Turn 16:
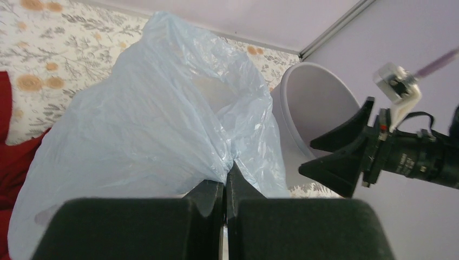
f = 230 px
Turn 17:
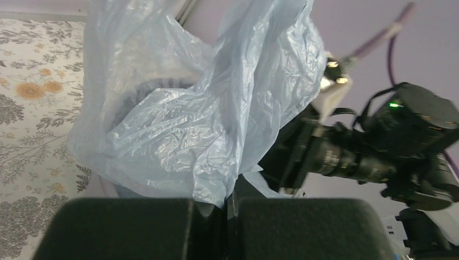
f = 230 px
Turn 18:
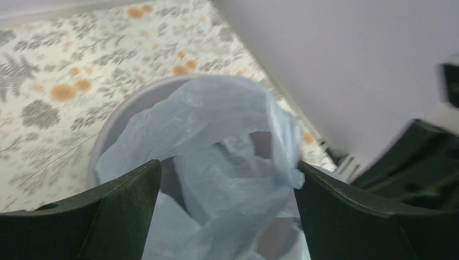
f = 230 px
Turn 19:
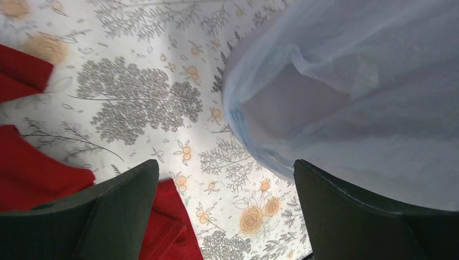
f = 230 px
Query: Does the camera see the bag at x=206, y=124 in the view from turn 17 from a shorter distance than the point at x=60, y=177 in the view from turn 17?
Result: Yes
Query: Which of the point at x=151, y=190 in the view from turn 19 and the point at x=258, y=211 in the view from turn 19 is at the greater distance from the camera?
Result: The point at x=258, y=211 in the view from turn 19
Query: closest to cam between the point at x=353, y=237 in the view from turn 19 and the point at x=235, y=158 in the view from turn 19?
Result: The point at x=353, y=237 in the view from turn 19
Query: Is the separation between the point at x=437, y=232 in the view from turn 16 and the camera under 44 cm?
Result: No
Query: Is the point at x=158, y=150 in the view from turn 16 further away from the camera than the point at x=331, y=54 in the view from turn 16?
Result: No
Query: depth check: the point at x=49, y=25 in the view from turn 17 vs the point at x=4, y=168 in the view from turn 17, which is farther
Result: The point at x=49, y=25 in the view from turn 17
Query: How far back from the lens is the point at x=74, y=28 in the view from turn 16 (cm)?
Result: About 53.6 cm
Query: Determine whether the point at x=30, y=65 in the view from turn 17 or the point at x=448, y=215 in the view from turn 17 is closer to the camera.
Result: The point at x=448, y=215 in the view from turn 17
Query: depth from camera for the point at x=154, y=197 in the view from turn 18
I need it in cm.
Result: About 13.5 cm
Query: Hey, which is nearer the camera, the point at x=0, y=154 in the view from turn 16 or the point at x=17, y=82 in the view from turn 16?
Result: The point at x=0, y=154 in the view from turn 16
